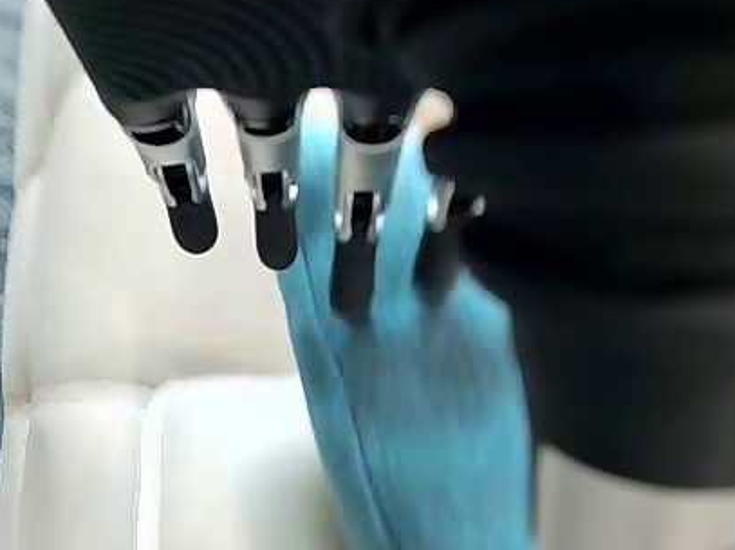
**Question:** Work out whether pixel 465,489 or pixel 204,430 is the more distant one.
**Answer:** pixel 204,430

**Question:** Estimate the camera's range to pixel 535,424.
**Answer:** 6.5 centimetres

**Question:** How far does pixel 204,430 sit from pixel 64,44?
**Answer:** 25.6 centimetres

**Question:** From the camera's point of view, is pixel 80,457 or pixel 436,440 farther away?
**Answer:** pixel 80,457

